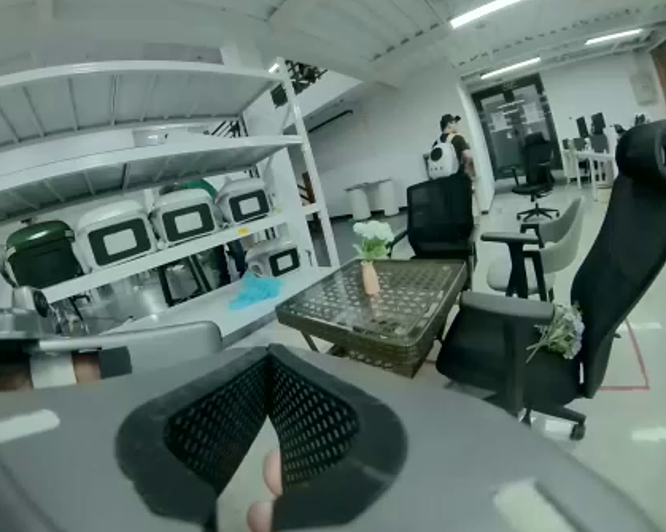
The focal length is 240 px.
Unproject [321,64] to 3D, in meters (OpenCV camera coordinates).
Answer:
(-0.005, -2.468, 2.369)

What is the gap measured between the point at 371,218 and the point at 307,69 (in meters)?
3.352

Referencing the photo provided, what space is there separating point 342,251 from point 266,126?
1902mm

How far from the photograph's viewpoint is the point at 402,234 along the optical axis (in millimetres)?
1822

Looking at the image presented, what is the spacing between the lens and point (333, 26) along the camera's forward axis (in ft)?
6.340

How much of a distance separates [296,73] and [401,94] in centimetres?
217.5

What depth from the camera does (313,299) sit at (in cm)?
108.0

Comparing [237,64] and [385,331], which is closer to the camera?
[385,331]

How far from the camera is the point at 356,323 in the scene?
0.835 m

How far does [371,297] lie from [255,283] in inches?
24.91

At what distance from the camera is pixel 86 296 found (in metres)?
3.518

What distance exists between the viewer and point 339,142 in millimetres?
4884

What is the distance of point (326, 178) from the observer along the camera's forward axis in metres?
5.423

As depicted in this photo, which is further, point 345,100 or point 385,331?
point 345,100

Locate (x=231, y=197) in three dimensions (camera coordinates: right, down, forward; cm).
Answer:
(-55.0, -37.3, 118.7)

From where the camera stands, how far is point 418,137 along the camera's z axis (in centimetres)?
403.6

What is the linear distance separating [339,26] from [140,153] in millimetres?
2758

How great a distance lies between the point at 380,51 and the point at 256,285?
3697 millimetres

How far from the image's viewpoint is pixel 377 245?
3.086 ft

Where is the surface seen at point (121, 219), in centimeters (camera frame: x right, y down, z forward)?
(-82.1, -16.1, 69.1)

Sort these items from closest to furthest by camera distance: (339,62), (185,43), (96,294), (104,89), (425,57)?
(104,89)
(185,43)
(339,62)
(425,57)
(96,294)

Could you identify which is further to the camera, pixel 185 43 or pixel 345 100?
pixel 345 100

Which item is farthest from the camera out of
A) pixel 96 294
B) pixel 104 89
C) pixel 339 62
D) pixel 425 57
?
pixel 96 294
